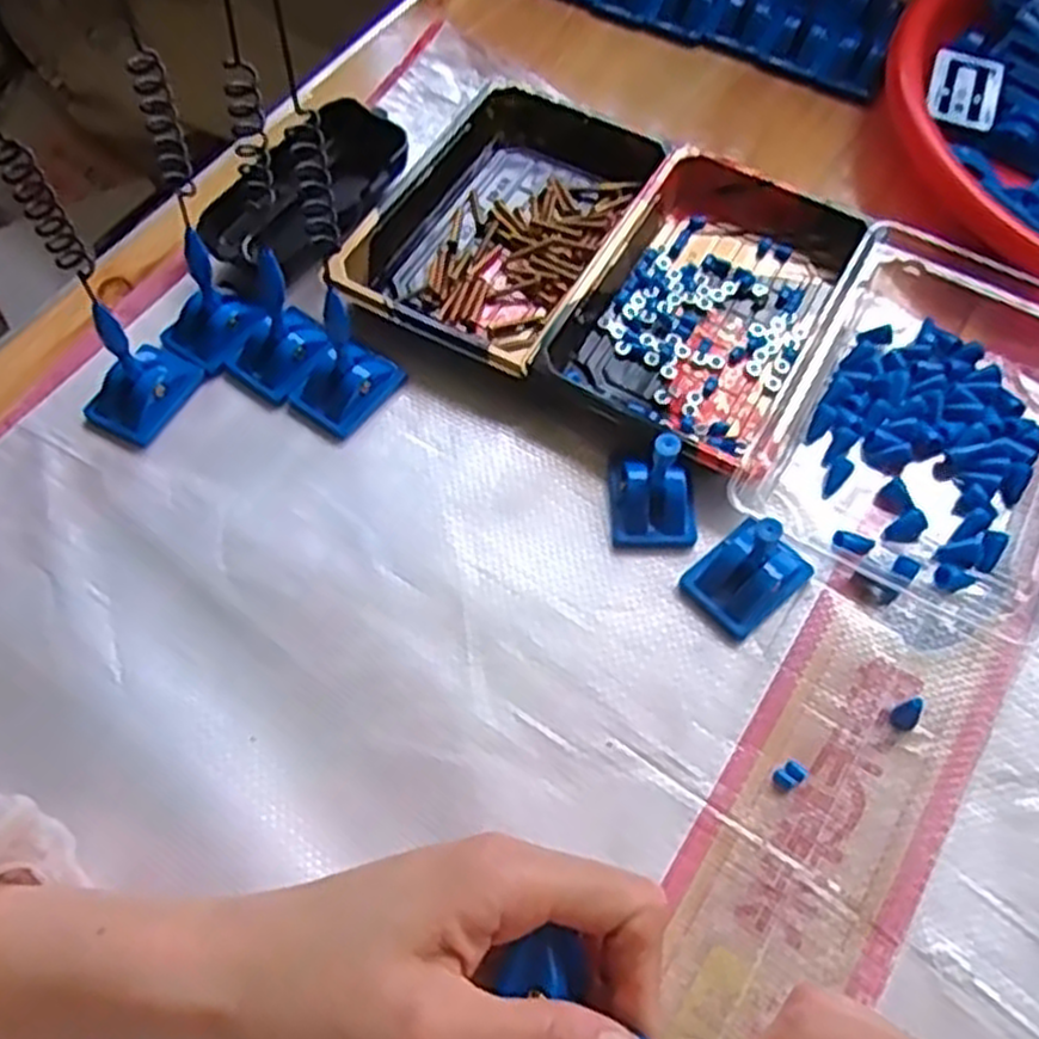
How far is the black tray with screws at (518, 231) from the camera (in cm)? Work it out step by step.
Opposite edges: (562, 102), (410, 331)
Real size ≈ 13.3 cm
Size in the image = √((562 − 410)² + (331 − 102)²) = 275 px
Focal length ≈ 910 px
Depth = focal length × real size / size in the image = 910 × 13.3 / 275 = 44.0 cm
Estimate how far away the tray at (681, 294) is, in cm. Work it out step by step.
Opposite edges: (766, 179), (637, 422)
Real size ≈ 12.4 cm
Size in the image = √((766 − 637)² + (422 − 179)²) = 275 px
Depth = focal length × real size / size in the image = 910 × 12.4 / 275 = 41.0 cm
